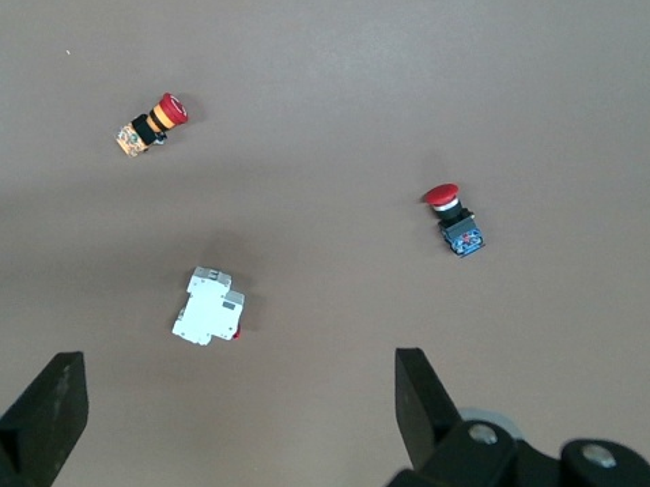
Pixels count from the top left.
Is the white moulded circuit breaker at (212,312) leftward or rightward of the gripper?
[A] right
[B] left
B
Compute the distance along the gripper's forward axis from the finger tips to the white moulded circuit breaker at (212,312).
[A] 0.271 metres
[B] 0.178 metres
[C] 0.412 metres
[D] 0.117 metres
C
